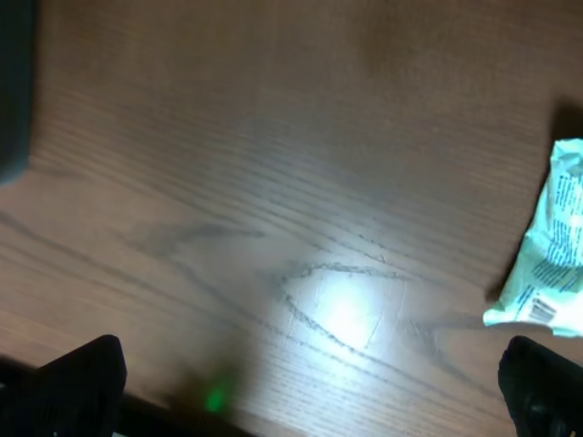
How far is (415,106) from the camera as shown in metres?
0.235

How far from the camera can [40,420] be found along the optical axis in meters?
0.071

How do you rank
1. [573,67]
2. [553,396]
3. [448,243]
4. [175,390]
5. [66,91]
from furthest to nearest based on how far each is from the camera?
[175,390] > [66,91] > [448,243] > [573,67] > [553,396]

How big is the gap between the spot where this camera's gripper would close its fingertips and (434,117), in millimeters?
188

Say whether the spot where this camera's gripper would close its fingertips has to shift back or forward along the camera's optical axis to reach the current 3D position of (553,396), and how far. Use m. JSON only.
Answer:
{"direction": "back", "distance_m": 0.024}

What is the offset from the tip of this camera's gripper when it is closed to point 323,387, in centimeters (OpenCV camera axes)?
(2.2, 10.1, 21.7)

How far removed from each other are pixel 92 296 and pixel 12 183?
11.0 centimetres

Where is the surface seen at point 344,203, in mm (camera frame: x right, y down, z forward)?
(36, -10, 264)

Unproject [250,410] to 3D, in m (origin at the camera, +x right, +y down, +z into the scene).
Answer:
(-0.034, 0.164, 0.336)

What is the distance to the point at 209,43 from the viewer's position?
0.253m

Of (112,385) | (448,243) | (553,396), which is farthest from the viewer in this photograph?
(448,243)

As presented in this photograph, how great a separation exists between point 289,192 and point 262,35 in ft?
0.328

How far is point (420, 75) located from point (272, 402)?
0.898ft

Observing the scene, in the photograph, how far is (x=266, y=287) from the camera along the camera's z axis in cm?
29.6

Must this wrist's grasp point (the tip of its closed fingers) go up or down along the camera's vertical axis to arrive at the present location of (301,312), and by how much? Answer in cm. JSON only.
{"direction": "down", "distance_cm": 3.7}

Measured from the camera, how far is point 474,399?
11.18 inches

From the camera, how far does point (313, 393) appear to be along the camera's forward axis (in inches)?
12.44

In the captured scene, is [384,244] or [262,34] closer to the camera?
[262,34]

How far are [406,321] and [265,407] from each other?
145 mm

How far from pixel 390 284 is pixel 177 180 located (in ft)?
0.552

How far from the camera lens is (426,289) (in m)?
0.268

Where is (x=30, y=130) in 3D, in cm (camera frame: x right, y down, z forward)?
(-19.6, -6.6, 30.3)

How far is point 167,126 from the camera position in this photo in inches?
10.90

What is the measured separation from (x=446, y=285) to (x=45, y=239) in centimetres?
31.6

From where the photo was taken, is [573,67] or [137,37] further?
[137,37]

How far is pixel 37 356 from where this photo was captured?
1.236 ft

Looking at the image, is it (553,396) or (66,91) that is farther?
(66,91)
